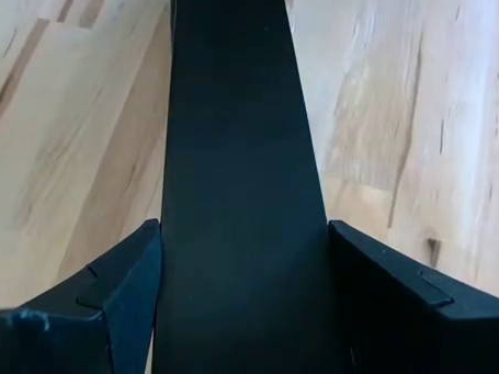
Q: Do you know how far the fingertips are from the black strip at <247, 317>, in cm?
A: Approximately 2.9 cm.
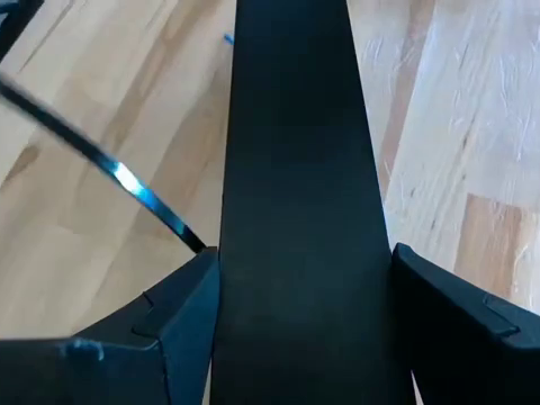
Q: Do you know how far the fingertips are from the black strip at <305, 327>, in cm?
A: Approximately 2.6 cm.
